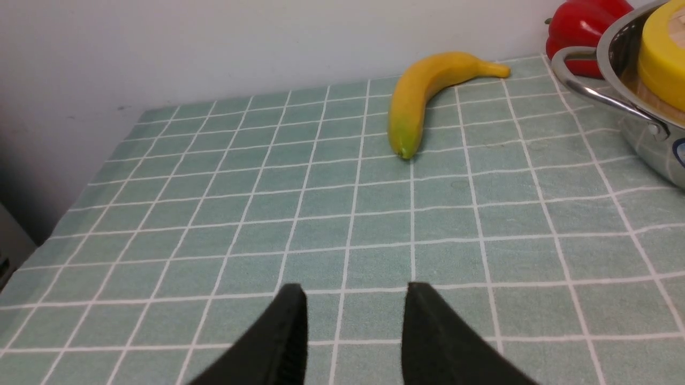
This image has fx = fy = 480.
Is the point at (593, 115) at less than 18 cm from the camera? Nope
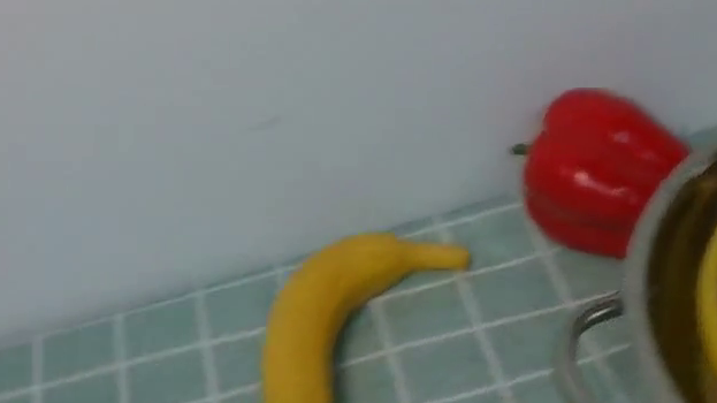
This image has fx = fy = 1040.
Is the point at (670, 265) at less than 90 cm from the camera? Yep
